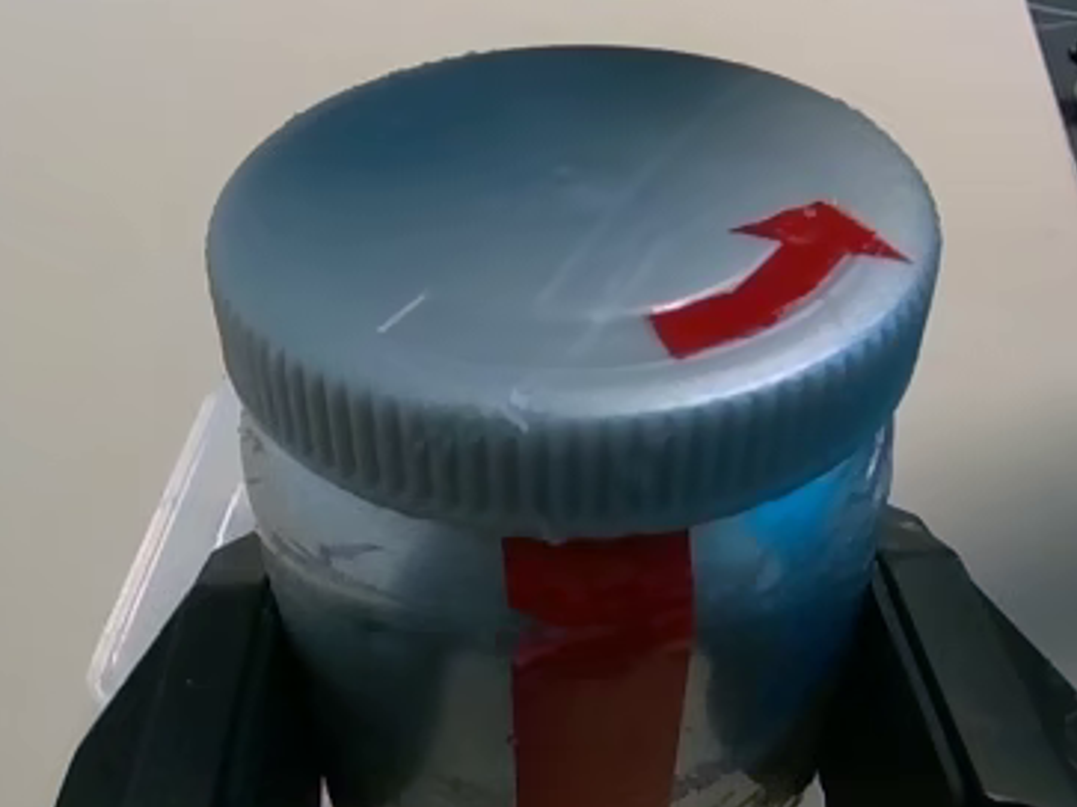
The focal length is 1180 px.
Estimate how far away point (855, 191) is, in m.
0.09
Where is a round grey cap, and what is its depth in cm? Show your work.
Location: (553, 295)
Edge pixels: (212, 292), (930, 292)
Size in pixels = 930 - 212 = 718 px
Physical size: about 4.9 cm
Distance from the camera = focal length * physical size / size in pixels = 1180 * 4.9 / 718 = 8.1 cm
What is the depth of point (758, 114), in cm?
9.5
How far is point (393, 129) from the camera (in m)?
0.10
